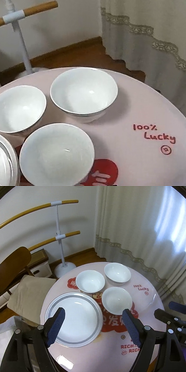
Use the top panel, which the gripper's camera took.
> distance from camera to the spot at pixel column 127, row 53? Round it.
The distance from the camera to the spot at pixel column 127, row 53 is 1.50 m.
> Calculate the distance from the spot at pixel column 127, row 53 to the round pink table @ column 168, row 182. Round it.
In the real scene, the spot at pixel column 127, row 53 and the round pink table @ column 168, row 182 are separated by 1.29 m, point to point.
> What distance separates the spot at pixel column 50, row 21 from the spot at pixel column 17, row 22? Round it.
The spot at pixel column 17, row 22 lies at a distance from the spot at pixel column 50, row 21 of about 0.46 m.
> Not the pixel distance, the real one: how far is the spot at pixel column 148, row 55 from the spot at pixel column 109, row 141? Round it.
The spot at pixel column 148, row 55 and the spot at pixel column 109, row 141 are 1.12 m apart.
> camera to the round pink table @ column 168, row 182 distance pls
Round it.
The depth of the round pink table @ column 168, row 182 is 0.30 m.
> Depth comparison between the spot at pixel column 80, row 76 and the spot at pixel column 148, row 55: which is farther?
For the spot at pixel column 80, row 76 versus the spot at pixel column 148, row 55, the deeper object is the spot at pixel column 148, row 55.
